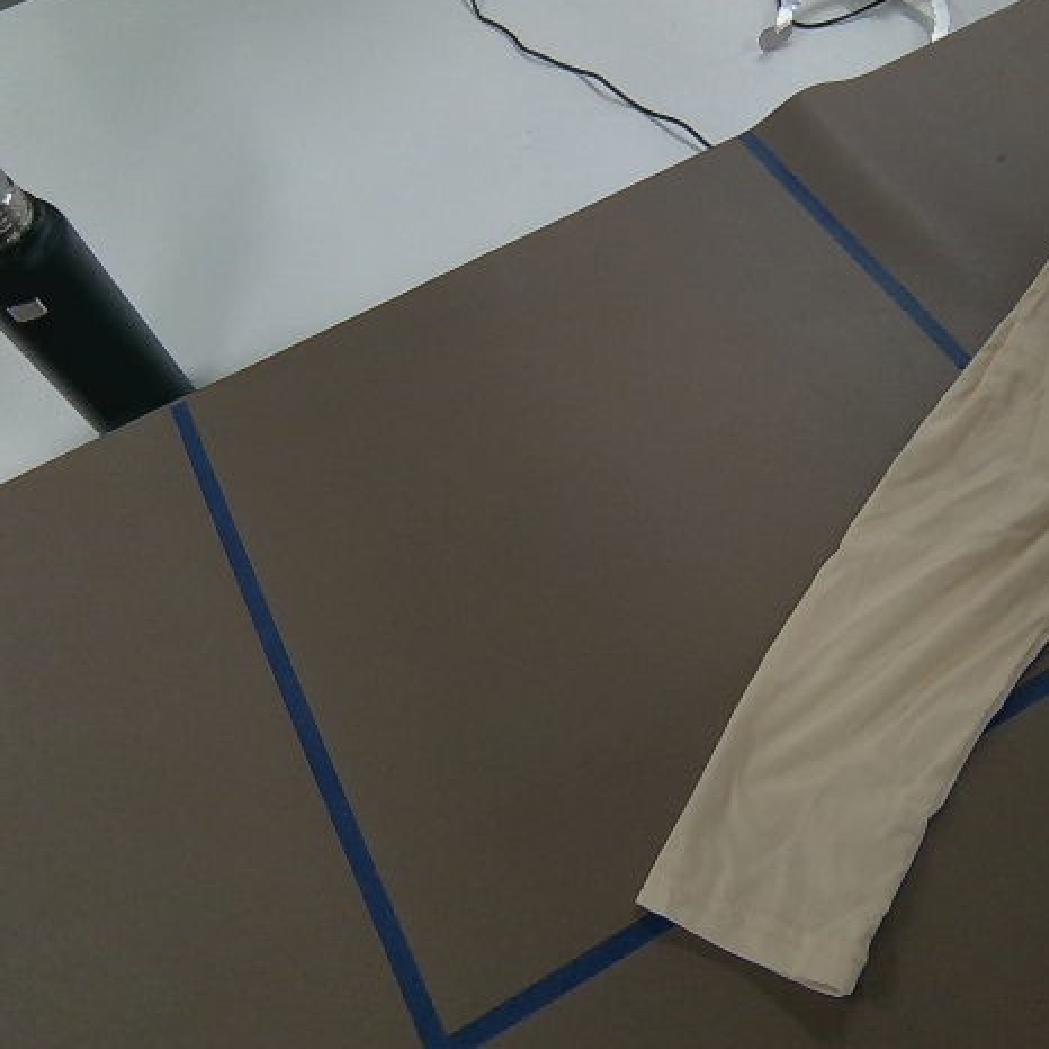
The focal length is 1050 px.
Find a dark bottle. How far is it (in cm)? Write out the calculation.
Location: (16, 255)
Opposite edges: (2, 328), (86, 249)
Span in the image = √((86 - 2)² + (328 - 249)²) = 115 px
Actual span ≈ 6.6 cm
Depth = focal length × actual span / span in the image = 1050 × 6.6 / 115 = 60.3 cm
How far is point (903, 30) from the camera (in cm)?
89.3
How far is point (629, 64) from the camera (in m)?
0.907
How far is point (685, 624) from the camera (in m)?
0.526
